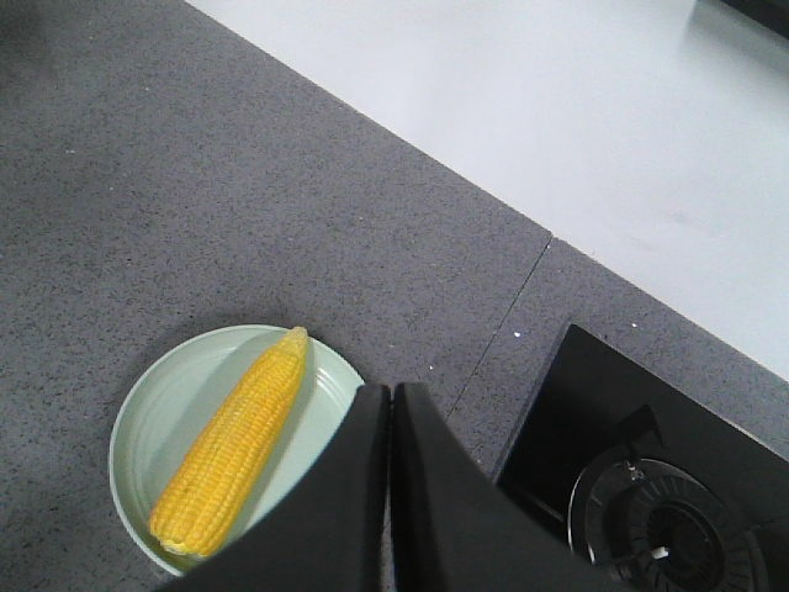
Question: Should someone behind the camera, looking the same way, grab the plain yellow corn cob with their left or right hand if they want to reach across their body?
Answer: Right.

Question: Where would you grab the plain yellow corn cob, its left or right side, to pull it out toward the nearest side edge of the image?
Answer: Left.

